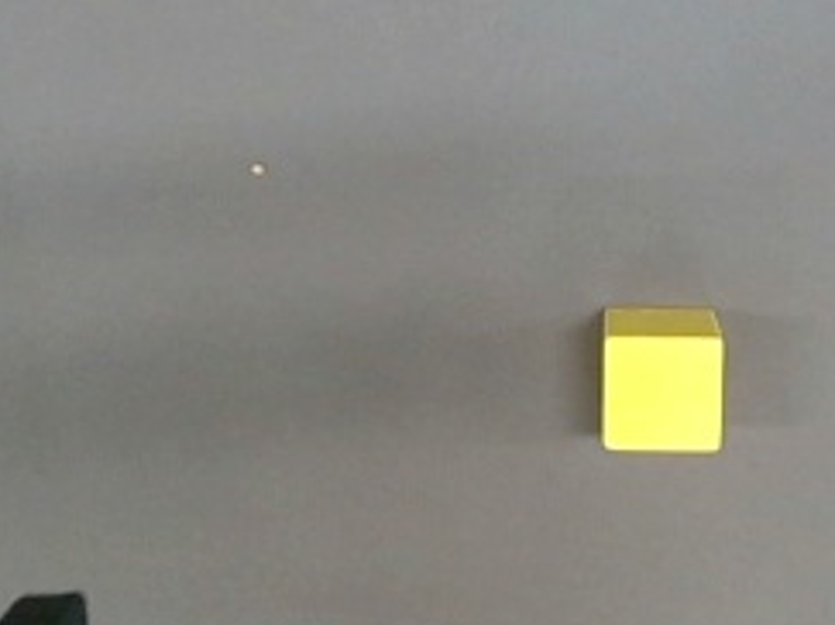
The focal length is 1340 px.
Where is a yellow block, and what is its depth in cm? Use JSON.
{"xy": [658, 348], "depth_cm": 54.0}
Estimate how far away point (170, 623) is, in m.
0.611
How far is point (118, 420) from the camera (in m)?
0.600
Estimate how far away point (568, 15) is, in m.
0.574
